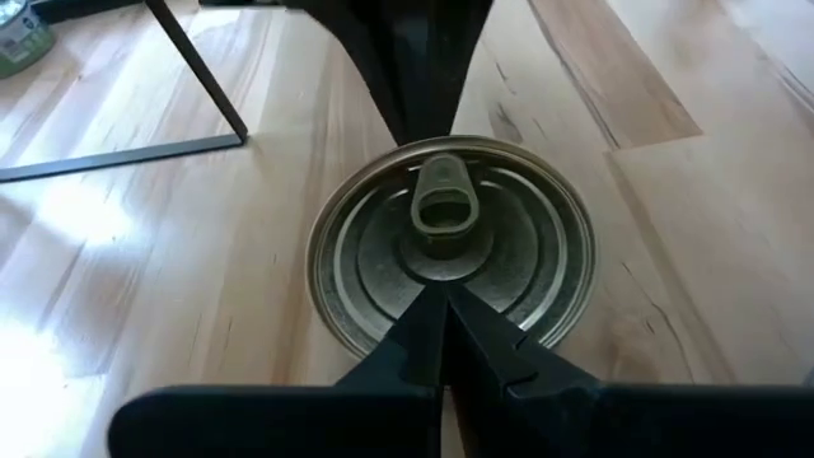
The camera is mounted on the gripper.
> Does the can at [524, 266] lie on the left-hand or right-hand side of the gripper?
Pretty sure it's right.
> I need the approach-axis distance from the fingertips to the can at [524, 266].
Around 0.012 m forward.
